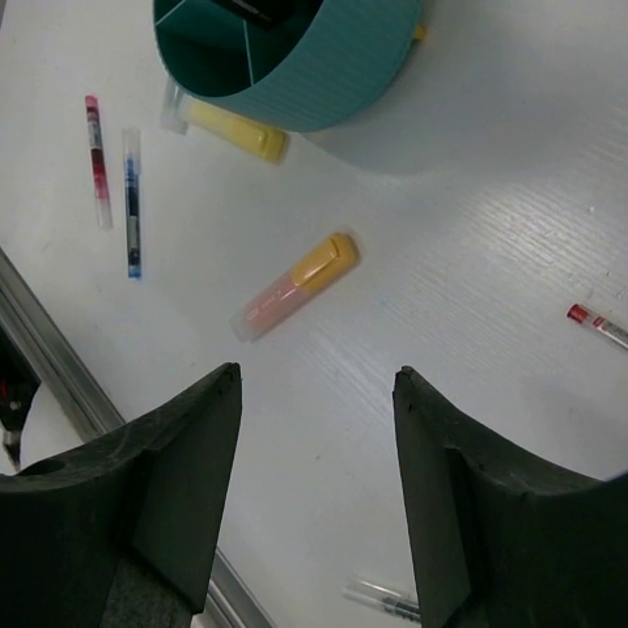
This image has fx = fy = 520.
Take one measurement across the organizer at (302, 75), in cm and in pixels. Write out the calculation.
Actual span ~ 13.8 cm
Edge pixels: (166, 66), (401, 66)
Span in the image = 401 - 166 = 235 px
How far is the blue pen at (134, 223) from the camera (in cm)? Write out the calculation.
Actual span ~ 14.4 cm
Edge pixels: (131, 128), (136, 277)
Span in the image = sqrt((136 - 131)**2 + (277 - 128)**2) = 149 px
Distance = focal length * actual span / span in the image = 520 * 14.4 / 149 = 50.3 cm
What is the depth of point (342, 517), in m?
0.348
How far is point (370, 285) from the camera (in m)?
0.332
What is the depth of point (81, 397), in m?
0.553
